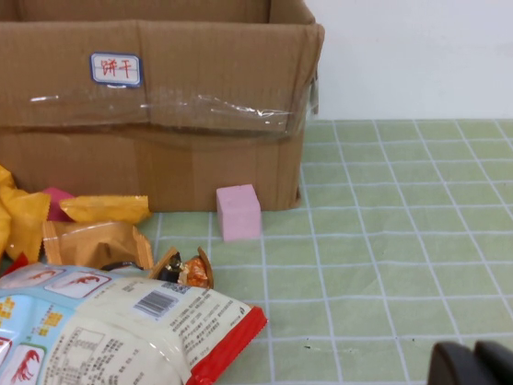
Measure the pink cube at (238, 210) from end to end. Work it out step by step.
Real size ≈ 5.1 cm
Endpoints: (236, 186), (242, 239)
Size in pixels = √((242 − 236)² + (239 − 186)²) = 53 px
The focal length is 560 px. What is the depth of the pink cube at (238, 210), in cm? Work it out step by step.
Depth = focal length × real size / size in pixels = 560 × 5.1 / 53 = 53.9 cm
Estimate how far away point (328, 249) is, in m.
0.518
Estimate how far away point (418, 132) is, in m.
0.671
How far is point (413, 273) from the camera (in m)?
0.496
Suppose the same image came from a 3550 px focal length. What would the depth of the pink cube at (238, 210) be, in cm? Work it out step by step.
Depth = focal length × real size / size in pixels = 3550 × 5.1 / 53 = 341.6 cm
